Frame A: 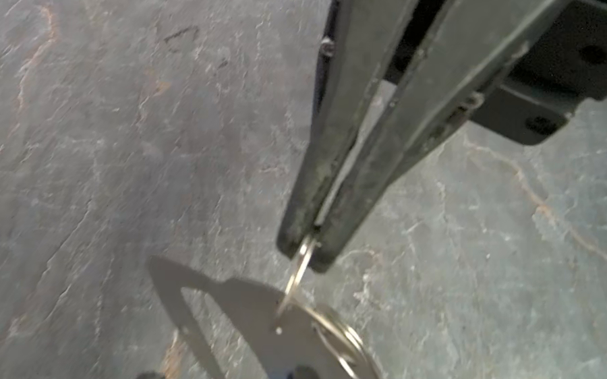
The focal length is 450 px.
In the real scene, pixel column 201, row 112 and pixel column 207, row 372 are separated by 8.1 inches, point to point.
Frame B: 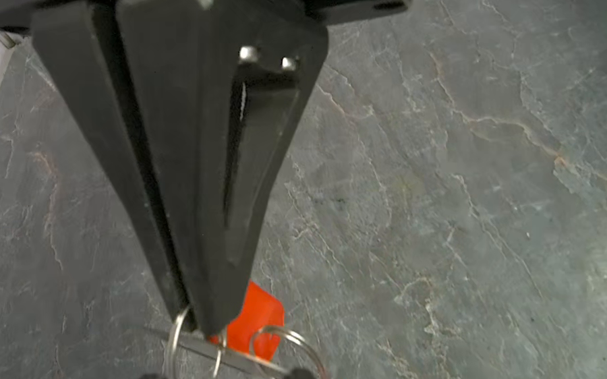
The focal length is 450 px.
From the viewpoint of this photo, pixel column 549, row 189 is 14.2 inches away.
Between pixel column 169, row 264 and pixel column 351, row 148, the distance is 12.5 inches.
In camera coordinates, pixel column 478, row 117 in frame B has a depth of 15.6 inches.
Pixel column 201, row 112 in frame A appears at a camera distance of 15.3 inches.
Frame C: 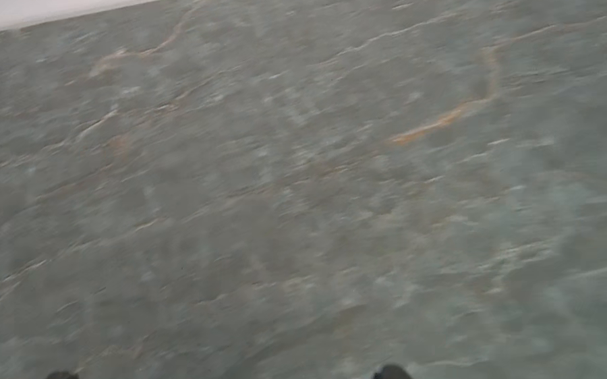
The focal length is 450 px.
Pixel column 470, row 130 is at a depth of 12.3 inches.
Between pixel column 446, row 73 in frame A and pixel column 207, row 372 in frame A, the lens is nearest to pixel column 446, row 73 in frame A.
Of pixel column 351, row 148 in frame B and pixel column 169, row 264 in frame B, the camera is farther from pixel column 351, row 148 in frame B.
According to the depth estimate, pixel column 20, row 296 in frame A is 10.8 inches from the camera.
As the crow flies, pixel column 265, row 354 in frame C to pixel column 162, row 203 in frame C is 4.2 inches.
